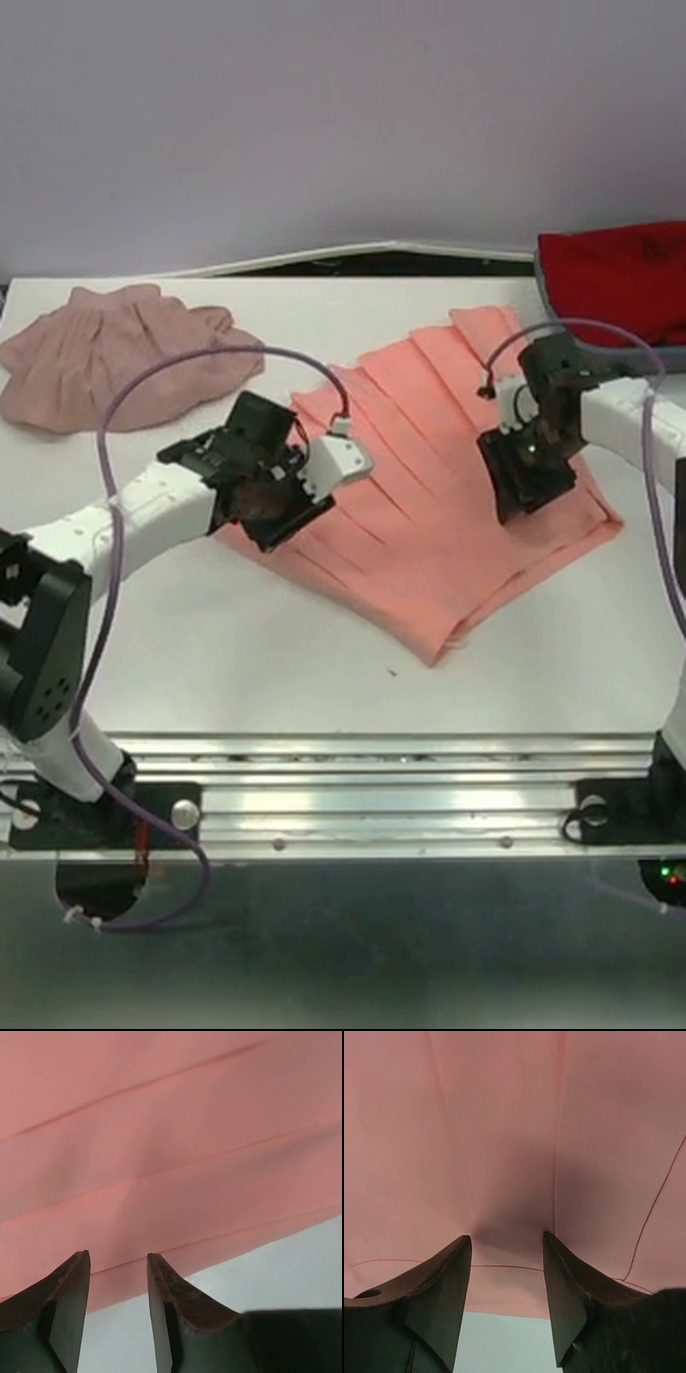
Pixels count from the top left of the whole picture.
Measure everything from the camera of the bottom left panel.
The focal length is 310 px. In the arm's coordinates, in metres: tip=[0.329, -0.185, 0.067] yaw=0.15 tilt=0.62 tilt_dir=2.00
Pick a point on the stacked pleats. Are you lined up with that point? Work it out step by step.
Stacked pleats: pixel (127, 1155)
Spot straight below the gripper: (136, 1226)
Error right in the image ≈ -0.006 m
Error up in the image ≈ 0.043 m
Image right, in the arm's axes = (cos(yaw), sin(yaw)) = (cos(0.15), sin(0.15)) = (0.989, 0.149)
Image up, in the arm's axes = (-sin(yaw), cos(yaw)) = (-0.149, 0.989)
Move = error right × image right + error up × image up = -0.006 × (0.989, 0.149) + 0.043 × (-0.149, 0.989) = (-0.012, 0.042) m
New position = tip + move = (0.329, -0.185) + (-0.012, 0.042) = (0.317, -0.143) m
Length of the move = √((-0.012)² + 0.042²) = 0.044 m
Lined up (within 0.02 m)? 0.044 ≥ 0.02, so no
